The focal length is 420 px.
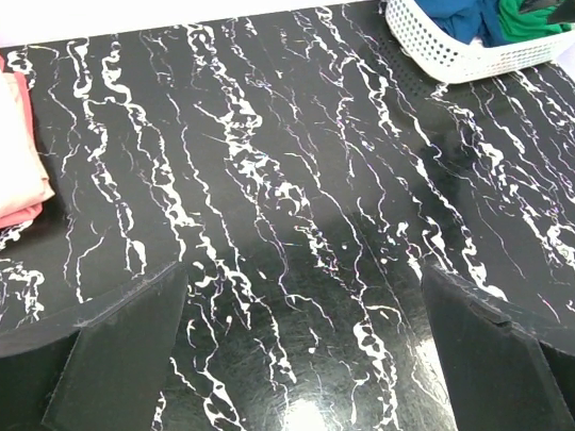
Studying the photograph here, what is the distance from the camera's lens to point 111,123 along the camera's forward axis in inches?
20.63

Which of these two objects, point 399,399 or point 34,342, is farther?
point 399,399

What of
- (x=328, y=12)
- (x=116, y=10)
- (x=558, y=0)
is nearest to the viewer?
(x=558, y=0)

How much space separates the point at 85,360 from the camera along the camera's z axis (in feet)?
0.282

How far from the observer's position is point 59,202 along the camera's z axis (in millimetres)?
464

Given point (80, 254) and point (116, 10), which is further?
point (116, 10)

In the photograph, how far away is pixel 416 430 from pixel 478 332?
1.170ft

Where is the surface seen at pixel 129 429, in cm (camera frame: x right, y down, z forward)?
(-4.0, 5.5, 10.6)

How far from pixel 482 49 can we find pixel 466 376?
1.909 ft

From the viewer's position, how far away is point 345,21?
687mm

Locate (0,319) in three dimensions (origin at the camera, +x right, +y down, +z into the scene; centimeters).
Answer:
(-26.9, 9.8, 39.9)

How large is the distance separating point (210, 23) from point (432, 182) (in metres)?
0.407

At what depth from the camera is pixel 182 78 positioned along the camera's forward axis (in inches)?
22.70

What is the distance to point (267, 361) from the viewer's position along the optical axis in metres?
0.411

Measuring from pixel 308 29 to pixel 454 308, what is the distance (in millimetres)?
636

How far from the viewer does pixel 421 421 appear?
400 millimetres

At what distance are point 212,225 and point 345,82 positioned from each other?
30.6cm

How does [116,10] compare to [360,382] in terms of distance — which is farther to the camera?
[116,10]

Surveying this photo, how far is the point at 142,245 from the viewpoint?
0.453m

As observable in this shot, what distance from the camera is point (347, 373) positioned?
1.361ft

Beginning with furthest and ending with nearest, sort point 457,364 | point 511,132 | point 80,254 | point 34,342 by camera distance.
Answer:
point 511,132, point 80,254, point 457,364, point 34,342

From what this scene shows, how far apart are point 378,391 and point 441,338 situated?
0.317 metres

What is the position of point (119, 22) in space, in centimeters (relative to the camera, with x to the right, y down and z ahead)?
(-23.3, -26.9, 59.2)
